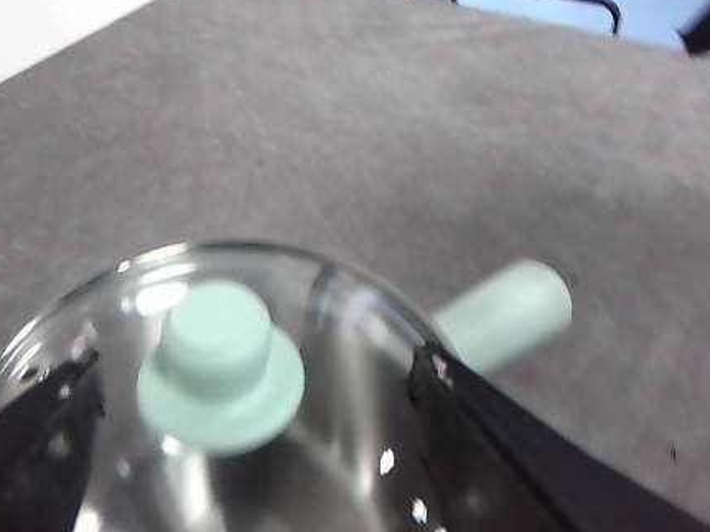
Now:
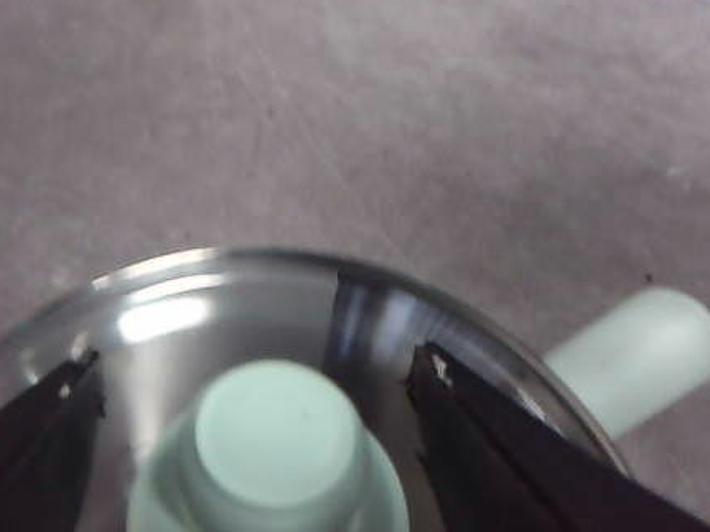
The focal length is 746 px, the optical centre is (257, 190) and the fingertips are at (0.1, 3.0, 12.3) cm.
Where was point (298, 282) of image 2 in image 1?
[257, 266]
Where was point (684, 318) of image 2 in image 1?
[540, 283]
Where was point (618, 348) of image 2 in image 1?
[488, 303]
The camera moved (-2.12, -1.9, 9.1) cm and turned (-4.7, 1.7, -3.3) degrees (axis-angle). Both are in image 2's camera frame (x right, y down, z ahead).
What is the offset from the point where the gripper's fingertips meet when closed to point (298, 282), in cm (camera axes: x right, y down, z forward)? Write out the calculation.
In image 1: (257, 266)
Lens distortion: small
Corrected for the turn = (257, 266) rotated by (4.7, -1.7, 3.3) degrees = (232, 204)
Shift in y = 204 - 282 = -78 px
Pixels from centre = 204 - 190 = 14 px
Depth = (focal length * move down - pixels from centre * move ahead) / shift = (746 * (-1.9) - 14 * 9.1) / (-78) = (-1417.4 - 127.4) / (-78) = -1544.8 / (-78) = 19.8 cm
Right of the camera = (x - centre x) * depth / focal length = (298 - 257) * 19.8 / 746 = 1.1 cm
Down from the camera = (y - centre y) * depth / focal length = (282 - 190) * 19.8 / 746 = 2.4 cm
From the fingertips = (right, down, depth) - fingertips = (1.1, 2.4, 19.8) - (0.1, 3.0, 12.3) = (1.0, -0.6, 7.5) cm
If I closed now, would that point be between the fingertips? no
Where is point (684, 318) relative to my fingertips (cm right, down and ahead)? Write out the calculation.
In image 1: (540, 283)
Lens distortion: small
Corrected for the turn = (540, 283) rotated by (4.7, -1.7, 3.3) degrees = (509, 236)
Shift in x = 509 - 684 = -175 px
Pixels from centre = 509 - 257 = 252 px
Depth = (focal length * move right - pixels from centre * move ahead) / shift = (746 * (-2.12) - 252 * 9.1) / (-175) = (-1581.52 - 2293.2) / (-175) = -3874.72 / (-175) = 22.1 cm
Right of the camera = (x - centre x) * depth / focal length = (684 - 257) * 22.1 / 746 = 12.6 cm
Down from the camera = (y - centre y) * depth / focal length = (318 - 190) * 22.1 / 746 = 3.8 cm
From the fingertips = (right, down, depth) - fingertips = (12.6, 3.8, 22.1) - (0.1, 3.0, 12.3) = (12.5, 0.8, 9.8) cm
If I closed now, would that point be between the fingertips? no
